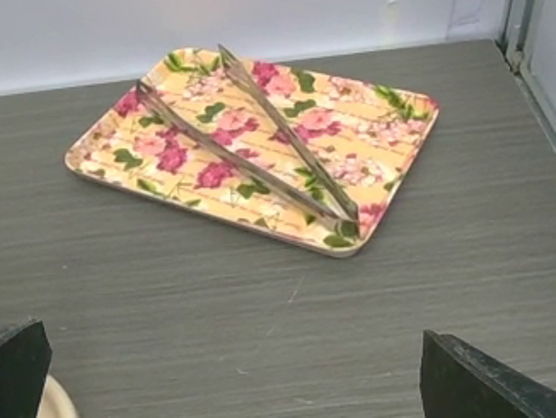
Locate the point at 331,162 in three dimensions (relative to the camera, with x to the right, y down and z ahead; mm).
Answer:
(46, -39, 594)

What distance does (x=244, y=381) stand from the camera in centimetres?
44.5

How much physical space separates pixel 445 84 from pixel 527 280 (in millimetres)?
254

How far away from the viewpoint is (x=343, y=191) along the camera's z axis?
557mm

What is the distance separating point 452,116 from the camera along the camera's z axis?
2.097 ft

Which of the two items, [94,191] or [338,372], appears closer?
[338,372]

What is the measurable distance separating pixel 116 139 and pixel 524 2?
439mm

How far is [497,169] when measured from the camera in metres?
0.58

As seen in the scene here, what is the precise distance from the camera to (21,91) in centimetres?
72.9

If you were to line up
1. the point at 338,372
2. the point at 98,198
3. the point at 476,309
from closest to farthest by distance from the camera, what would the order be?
the point at 338,372 < the point at 476,309 < the point at 98,198

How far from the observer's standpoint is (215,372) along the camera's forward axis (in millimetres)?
451

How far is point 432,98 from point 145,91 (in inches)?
11.18

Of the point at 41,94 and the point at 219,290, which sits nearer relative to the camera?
the point at 219,290

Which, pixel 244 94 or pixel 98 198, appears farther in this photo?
pixel 244 94

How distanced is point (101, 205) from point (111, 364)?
0.17 m

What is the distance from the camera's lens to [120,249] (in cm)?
54.1

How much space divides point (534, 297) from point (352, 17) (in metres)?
0.39

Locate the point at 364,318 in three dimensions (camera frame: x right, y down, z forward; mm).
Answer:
(61, 78, 477)

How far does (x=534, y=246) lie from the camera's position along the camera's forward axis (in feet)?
1.69

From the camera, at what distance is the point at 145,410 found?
43.3 cm

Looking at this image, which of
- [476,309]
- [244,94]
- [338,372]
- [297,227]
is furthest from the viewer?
[244,94]

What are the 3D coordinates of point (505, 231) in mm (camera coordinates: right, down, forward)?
(177, 18, 530)

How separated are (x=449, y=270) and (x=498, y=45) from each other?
37.4 centimetres
